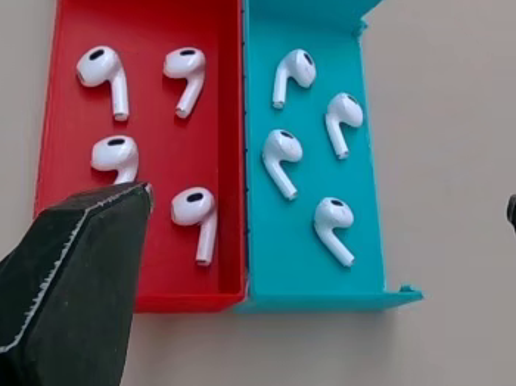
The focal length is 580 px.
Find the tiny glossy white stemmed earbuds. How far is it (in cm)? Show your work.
Location: (192, 78)
Edge pixels: (185, 47), (185, 118)
Size in the image = 118 − 47 = 71 px
True size ≈ 3.2 cm
Depth = focal length × true size ÷ size in the image = 580 × 3.2 ÷ 71 = 26.1 cm
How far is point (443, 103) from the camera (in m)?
0.318
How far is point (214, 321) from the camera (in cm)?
22.9
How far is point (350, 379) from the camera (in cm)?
23.9
